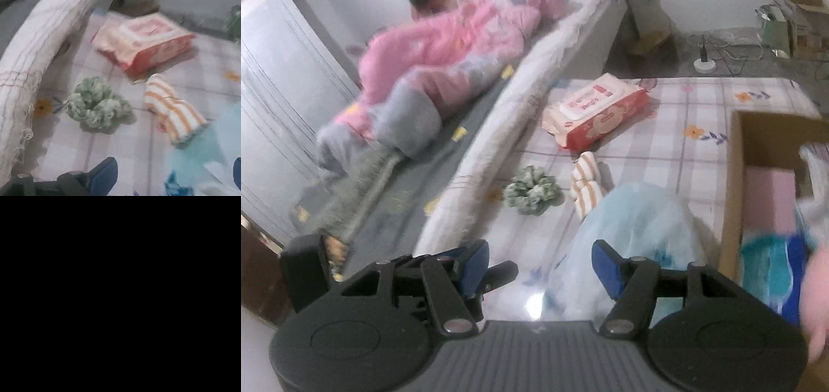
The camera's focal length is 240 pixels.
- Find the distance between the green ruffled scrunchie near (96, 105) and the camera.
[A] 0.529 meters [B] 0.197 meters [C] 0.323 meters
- C
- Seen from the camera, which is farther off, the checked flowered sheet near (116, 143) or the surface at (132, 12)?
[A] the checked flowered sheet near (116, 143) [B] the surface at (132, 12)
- B
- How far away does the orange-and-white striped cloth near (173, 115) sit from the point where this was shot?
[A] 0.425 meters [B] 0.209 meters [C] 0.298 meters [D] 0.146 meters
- C
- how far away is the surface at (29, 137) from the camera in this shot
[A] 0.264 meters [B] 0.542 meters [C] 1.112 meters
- A
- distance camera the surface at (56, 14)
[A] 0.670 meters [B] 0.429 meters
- B
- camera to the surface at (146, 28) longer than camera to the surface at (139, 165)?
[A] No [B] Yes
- B
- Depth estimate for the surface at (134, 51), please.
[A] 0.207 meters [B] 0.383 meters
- B
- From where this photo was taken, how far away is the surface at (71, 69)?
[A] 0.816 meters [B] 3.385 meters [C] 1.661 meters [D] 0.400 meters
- D
